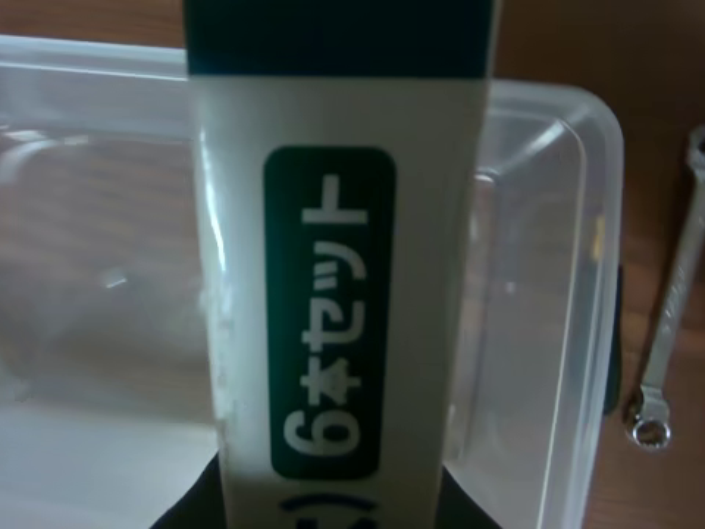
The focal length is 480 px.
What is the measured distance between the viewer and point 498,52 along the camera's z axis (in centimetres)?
26.1

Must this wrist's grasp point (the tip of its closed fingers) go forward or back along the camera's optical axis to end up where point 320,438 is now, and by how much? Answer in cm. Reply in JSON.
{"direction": "back", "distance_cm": 3.7}

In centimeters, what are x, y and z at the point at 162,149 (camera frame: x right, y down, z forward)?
(-10.7, -6.5, 26.0)

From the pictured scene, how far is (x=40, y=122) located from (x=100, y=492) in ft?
0.705

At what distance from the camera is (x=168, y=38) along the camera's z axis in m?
0.260

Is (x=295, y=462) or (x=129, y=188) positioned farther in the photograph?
(x=129, y=188)

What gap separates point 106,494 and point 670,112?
14.68 inches

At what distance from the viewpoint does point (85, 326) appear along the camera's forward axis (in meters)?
0.261

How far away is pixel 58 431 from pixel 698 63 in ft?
1.324

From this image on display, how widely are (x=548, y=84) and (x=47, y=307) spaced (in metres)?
0.305

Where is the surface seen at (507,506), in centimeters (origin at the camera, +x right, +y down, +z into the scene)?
(8.3, 13.0, 26.2)

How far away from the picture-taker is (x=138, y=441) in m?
0.262

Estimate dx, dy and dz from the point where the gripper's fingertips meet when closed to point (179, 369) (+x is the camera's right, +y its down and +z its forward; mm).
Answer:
(-90, 25, 167)

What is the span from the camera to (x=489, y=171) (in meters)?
0.260

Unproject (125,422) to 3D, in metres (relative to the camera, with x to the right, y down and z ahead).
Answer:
(-0.129, 0.090, 0.262)

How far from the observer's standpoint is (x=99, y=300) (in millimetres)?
261

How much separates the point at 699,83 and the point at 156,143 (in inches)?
11.52

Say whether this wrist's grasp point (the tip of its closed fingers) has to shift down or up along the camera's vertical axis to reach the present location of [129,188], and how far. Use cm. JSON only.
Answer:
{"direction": "up", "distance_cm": 7.7}

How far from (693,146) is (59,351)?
1.193 feet

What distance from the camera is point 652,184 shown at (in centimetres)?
26.0

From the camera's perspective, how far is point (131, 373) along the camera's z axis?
0.262 meters

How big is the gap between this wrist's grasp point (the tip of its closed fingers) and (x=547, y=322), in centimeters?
20.0

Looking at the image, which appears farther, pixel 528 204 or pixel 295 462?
pixel 528 204

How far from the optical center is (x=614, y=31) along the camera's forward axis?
10.23 inches
